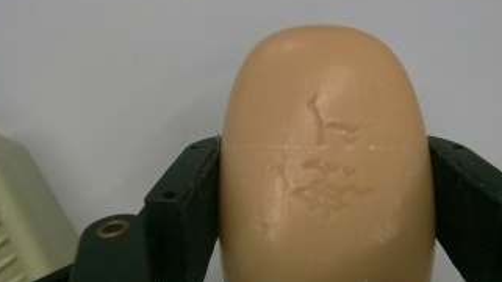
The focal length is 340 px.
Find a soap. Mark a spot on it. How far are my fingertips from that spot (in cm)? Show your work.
Where the fingertips would meet: at (315, 163), depth ~ 11.4 cm
Soap: at (329, 232), depth ~ 7.3 cm
Ahead = object depth - fingertip depth = 7.3 - 11.4 = -4.1 cm
Right of the fingertips ~ 0.0 cm
Down from the fingertips ~ 1.2 cm
Total distance = sqrt(ahead**2 + right**2 + down**2) = sqrt((-4.1)**2 + 0.0**2 + 1.2**2) = 4.3 cm
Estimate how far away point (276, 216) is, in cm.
7.5
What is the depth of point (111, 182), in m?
0.165
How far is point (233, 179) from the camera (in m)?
0.081
